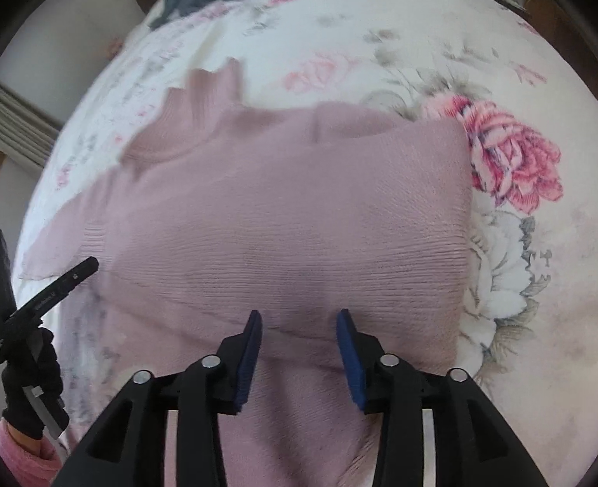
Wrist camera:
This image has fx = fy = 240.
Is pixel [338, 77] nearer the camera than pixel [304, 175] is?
no

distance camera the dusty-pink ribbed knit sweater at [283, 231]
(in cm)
Close to 14.5 cm.

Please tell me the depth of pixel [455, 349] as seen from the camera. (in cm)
Pixel [455, 349] sits about 8.7 cm away.

